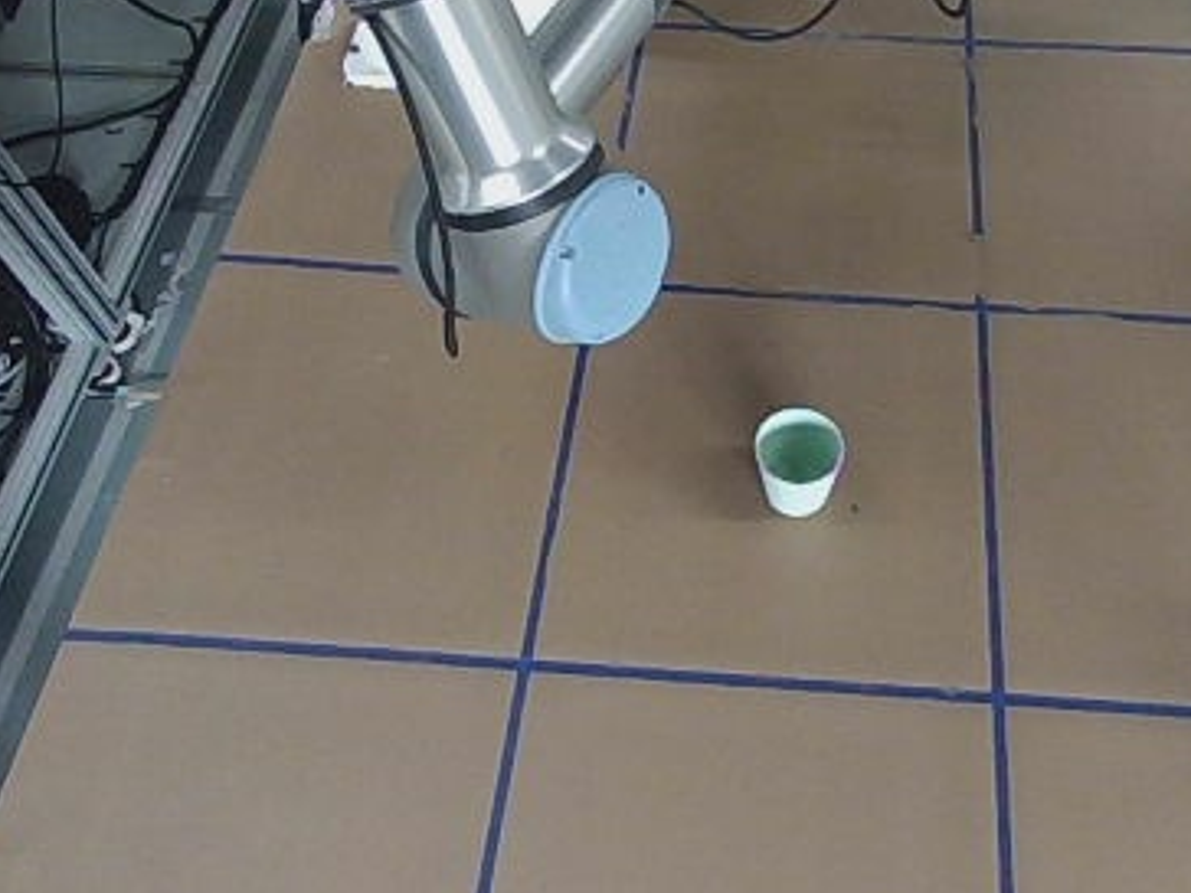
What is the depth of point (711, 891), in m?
0.922
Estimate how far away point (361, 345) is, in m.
1.214
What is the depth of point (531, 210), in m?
0.761
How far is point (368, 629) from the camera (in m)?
1.039
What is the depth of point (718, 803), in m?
0.958
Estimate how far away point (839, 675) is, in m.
1.015
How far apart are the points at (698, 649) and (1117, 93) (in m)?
0.823
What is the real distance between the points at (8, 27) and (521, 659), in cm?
221.1
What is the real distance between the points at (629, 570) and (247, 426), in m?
0.401
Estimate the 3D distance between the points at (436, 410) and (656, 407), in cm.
21.1
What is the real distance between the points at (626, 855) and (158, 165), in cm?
187.0
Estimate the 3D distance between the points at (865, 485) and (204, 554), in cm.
59.9
